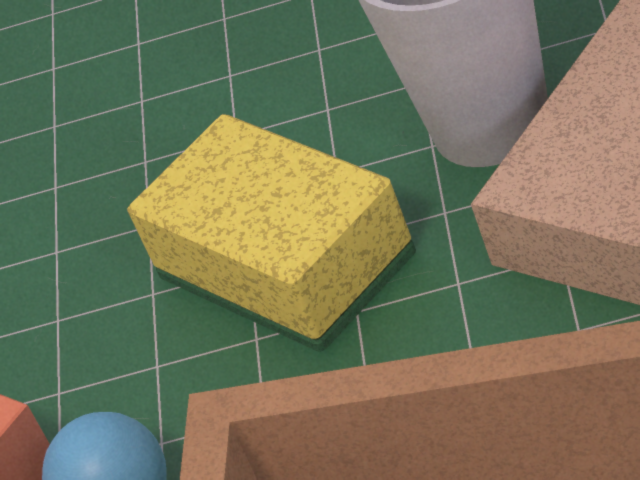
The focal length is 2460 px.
| distance from camera to the spot at 525,187 | 0.870 m |
| the sponge at 273,230 depth (from camera) | 0.883 m |
| depth of the spot at 574,128 | 0.884 m |
